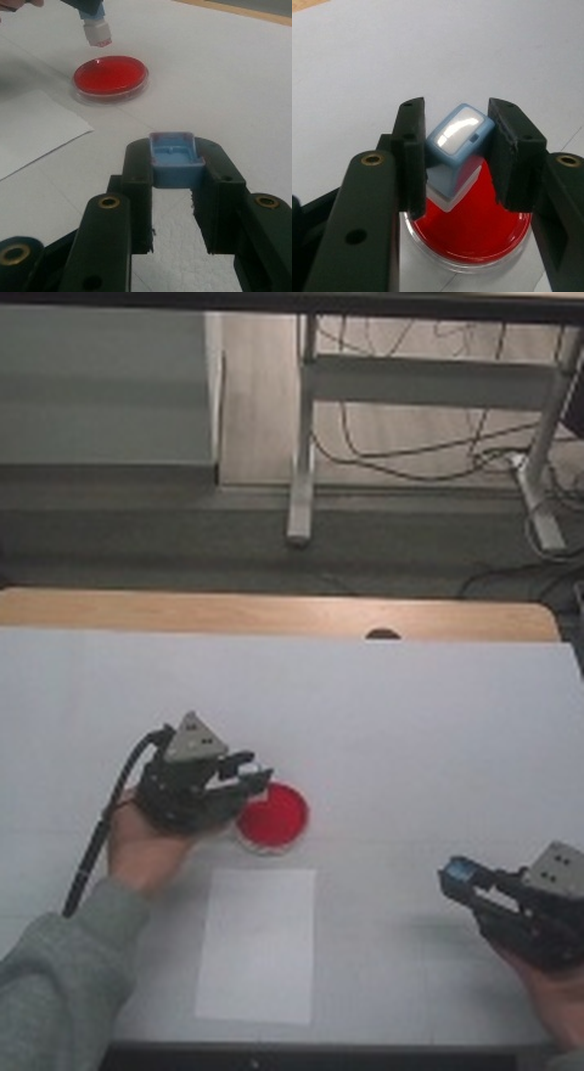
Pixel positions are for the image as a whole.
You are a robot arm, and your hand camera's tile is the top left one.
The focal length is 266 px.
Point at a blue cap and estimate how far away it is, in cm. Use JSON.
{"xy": [174, 160], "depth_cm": 9.6}
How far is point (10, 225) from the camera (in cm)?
16.6
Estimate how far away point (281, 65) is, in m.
0.30
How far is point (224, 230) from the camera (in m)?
0.08
